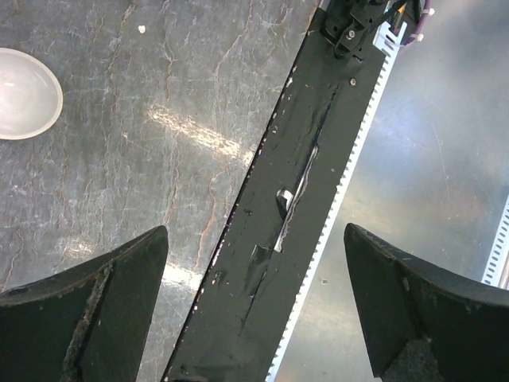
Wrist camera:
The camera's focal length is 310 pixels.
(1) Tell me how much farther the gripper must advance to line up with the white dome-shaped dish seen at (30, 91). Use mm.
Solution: Approximately 128 mm
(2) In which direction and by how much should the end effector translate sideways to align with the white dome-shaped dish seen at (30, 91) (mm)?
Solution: Left by 172 mm
